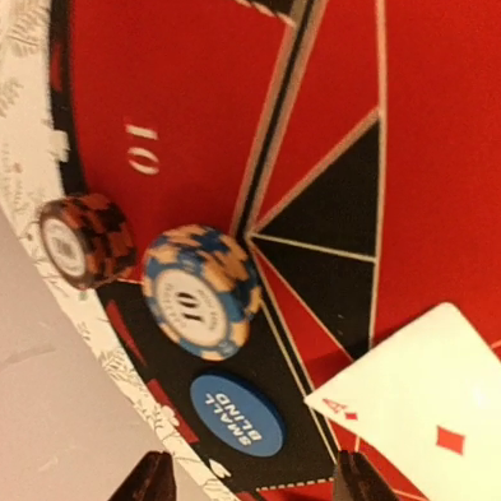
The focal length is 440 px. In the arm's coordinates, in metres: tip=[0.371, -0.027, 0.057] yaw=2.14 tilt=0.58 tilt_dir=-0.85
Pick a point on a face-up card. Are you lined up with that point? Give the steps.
Face-up card: pixel (432, 399)
Where the gripper would land: (348, 343)
Error right in the picture ~ 0.032 m
Error up in the picture ~ -0.008 m
Picture right, in the arm's axes = (cos(yaw), sin(yaw)) = (cos(2.14), sin(2.14)) = (-0.539, 0.842)
Picture up, in the arm's axes = (-sin(yaw), cos(yaw)) = (-0.842, -0.539)
Move = error right * picture right + error up * picture up = 0.032 * (-0.539, 0.842) + (-0.008) * (-0.842, -0.539) = (-0.011, 0.031) m
New position = tip + move = (0.371, -0.027) + (-0.011, 0.031) = (0.360, 0.004) m
Length of the move = sqrt((-0.011)**2 + 0.031**2) = 0.033 m
Lined up (within 0.02 m)? 0.033 >= 0.02, so no
